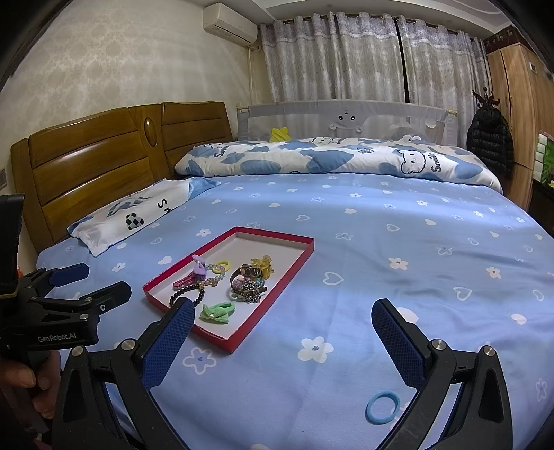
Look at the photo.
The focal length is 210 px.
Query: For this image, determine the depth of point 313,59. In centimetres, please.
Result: 170.7
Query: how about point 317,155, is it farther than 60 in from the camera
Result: Nope
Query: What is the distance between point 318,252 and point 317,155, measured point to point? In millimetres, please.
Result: 760
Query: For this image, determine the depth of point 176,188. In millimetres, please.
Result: 857
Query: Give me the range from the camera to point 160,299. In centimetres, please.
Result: 32.7
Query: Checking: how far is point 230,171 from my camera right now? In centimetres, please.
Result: 113.5
